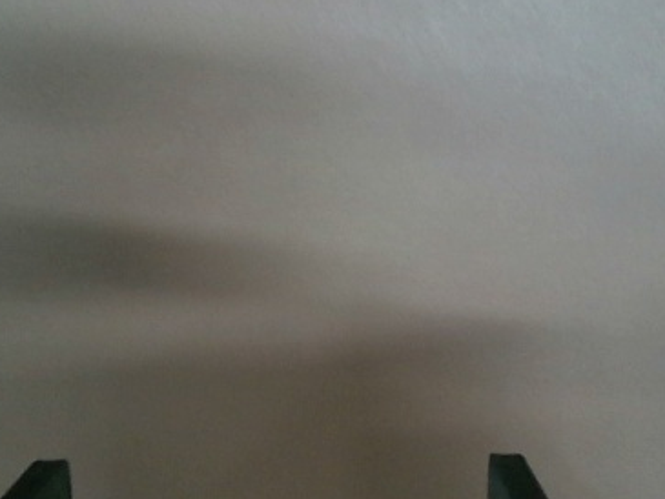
3D dist the surface at column 283, row 479 to the surface at column 358, row 221 = 139 mm
3D dist the surface at column 571, row 401 to the surface at column 137, row 161 = 245 mm
3D dist the surface at column 361, row 350 to the surface at column 634, row 51 = 188 mm
estimated depth of the surface at column 137, row 161 = 308 mm
